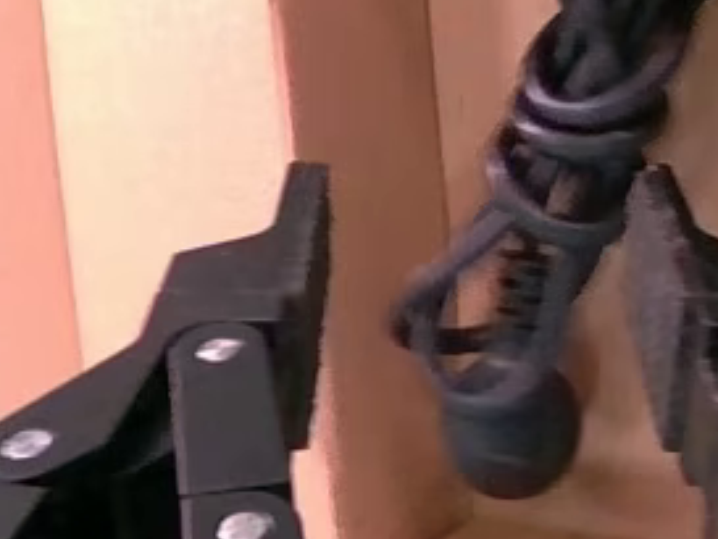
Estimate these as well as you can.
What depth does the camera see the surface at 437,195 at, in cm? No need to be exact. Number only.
31
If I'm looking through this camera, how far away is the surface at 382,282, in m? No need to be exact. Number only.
0.30
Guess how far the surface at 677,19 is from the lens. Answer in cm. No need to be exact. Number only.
23
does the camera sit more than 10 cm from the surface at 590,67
Yes.
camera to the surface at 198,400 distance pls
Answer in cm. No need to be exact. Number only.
12
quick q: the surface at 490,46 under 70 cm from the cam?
Yes.
